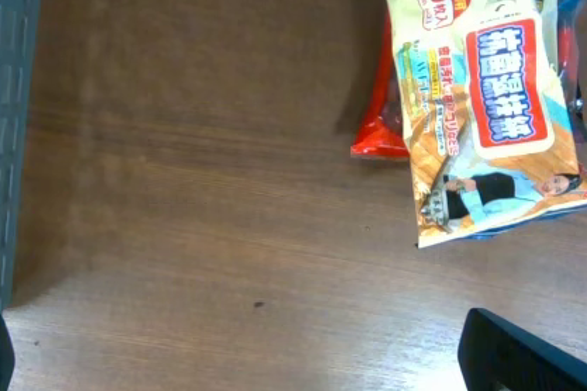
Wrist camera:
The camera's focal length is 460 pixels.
Tell me the gap between the fingertips and the snack bag at column 499, row 175. Report lengths in m. Digits only.
0.279

